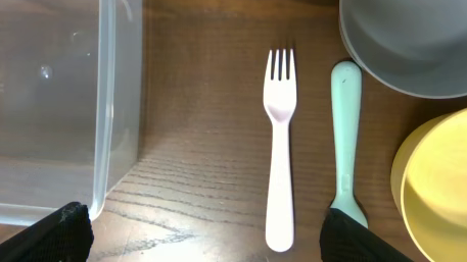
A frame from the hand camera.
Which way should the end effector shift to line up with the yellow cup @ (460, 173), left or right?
Right.

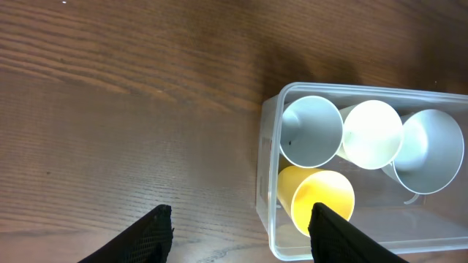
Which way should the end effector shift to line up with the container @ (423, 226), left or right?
Right.

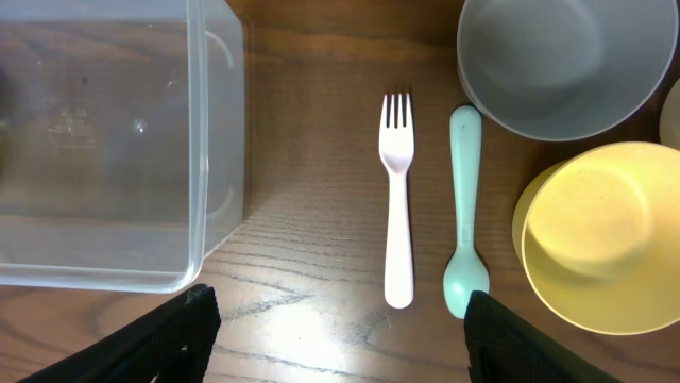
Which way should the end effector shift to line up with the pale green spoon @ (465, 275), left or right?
Right.

